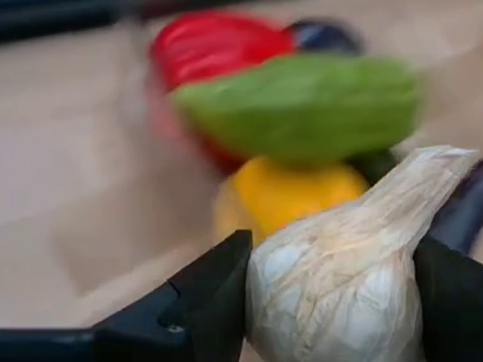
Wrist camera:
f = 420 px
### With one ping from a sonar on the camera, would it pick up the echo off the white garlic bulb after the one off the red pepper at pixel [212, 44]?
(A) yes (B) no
B

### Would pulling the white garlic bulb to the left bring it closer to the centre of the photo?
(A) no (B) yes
B

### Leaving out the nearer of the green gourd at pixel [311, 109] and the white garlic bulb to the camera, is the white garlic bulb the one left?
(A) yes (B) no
B

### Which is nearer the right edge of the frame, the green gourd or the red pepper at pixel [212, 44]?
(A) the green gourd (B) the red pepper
A

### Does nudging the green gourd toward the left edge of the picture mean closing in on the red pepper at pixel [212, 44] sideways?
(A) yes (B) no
A

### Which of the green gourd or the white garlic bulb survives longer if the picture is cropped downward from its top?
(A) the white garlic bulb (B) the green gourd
A

